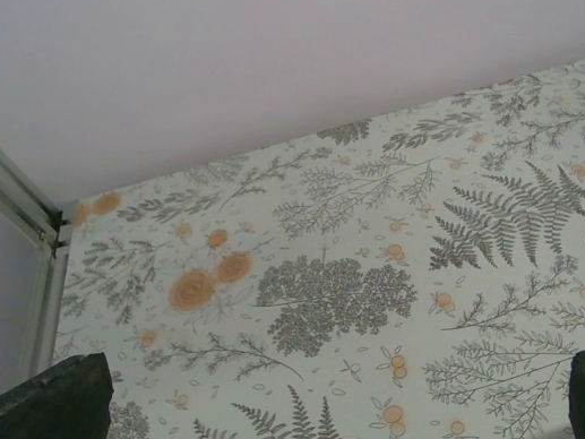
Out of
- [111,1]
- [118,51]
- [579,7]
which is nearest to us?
[111,1]

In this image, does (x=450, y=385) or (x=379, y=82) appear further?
(x=379, y=82)

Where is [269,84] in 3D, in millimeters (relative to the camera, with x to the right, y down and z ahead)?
(-22, -133, 482)

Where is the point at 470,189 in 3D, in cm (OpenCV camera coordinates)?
(16.0, -2.7, 42.9)

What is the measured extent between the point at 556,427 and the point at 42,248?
0.50 metres

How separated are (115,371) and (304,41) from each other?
0.33 meters

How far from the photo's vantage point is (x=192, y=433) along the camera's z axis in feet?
1.17

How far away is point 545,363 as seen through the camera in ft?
1.08

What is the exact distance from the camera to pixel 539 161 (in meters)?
0.43

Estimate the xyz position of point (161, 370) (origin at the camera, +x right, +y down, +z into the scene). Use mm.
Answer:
(-102, 118, 394)

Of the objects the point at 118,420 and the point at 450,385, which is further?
the point at 118,420

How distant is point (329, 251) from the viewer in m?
0.42

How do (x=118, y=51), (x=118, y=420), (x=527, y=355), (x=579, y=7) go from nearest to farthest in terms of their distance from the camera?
(x=527, y=355) → (x=118, y=420) → (x=118, y=51) → (x=579, y=7)

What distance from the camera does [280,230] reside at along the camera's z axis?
45.0 cm

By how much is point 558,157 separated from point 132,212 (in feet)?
1.36

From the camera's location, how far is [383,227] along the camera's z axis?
0.43 m

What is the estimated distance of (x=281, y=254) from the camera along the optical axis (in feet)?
1.43

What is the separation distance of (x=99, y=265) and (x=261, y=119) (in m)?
0.21

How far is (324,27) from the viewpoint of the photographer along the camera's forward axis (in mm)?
445

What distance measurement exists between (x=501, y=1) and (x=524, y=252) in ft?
0.81

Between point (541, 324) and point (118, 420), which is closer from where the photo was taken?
point (541, 324)

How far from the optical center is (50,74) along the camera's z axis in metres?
0.44

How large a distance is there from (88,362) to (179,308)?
1.117 feet
